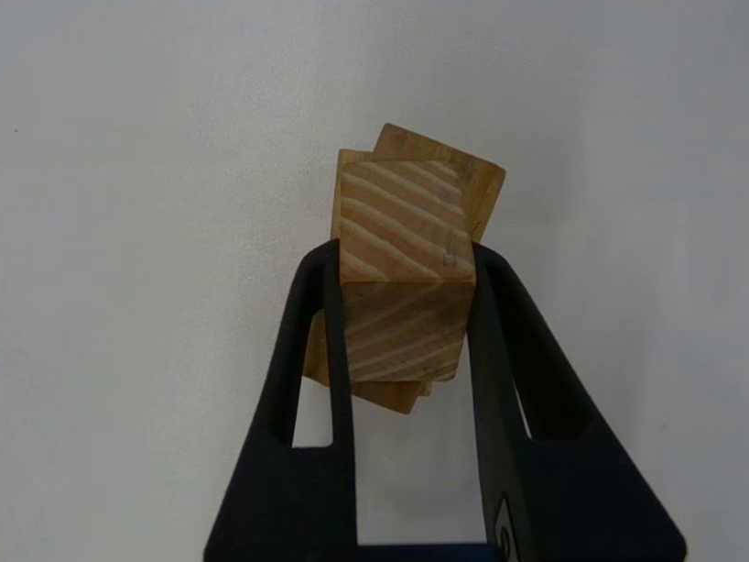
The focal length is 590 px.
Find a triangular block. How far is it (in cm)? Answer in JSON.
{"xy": [407, 252], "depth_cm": 11.6}
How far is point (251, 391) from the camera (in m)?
0.172
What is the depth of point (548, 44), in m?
0.167
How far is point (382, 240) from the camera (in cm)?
11.8
